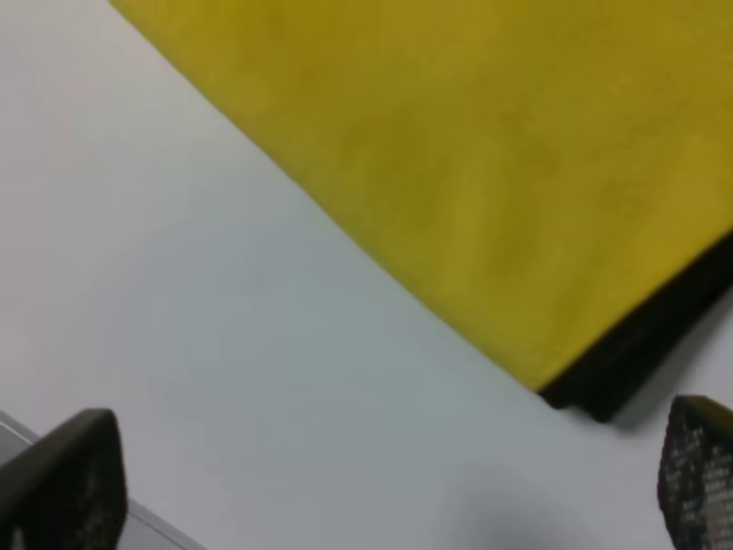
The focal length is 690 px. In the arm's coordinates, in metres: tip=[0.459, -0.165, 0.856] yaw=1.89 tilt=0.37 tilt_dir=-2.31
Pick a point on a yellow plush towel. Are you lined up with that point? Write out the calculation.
Yellow plush towel: at (525, 155)
Where the gripper would land: (444, 339)
Error right in the picture ≈ 0.027 m
Error up in the picture ≈ 0.062 m
Picture right, in the arm's axes = (cos(yaw), sin(yaw)) = (cos(1.89), sin(1.89)) = (-0.314, 0.949)
Picture up, in the arm's axes = (-sin(yaw), cos(yaw)) = (-0.949, -0.314)
Move = error right × picture right + error up × picture up = 0.027 × (-0.314, 0.949) + 0.062 × (-0.949, -0.314) = (-0.067, 0.006) m
Goal = tip + move = (0.459, -0.165) + (-0.067, 0.006) = (0.392, -0.159) m
Length of the move = √((-0.067)² + 0.006²) = 0.067 m
Lined up (within 0.02 m)? 0.067 ≥ 0.02, so no
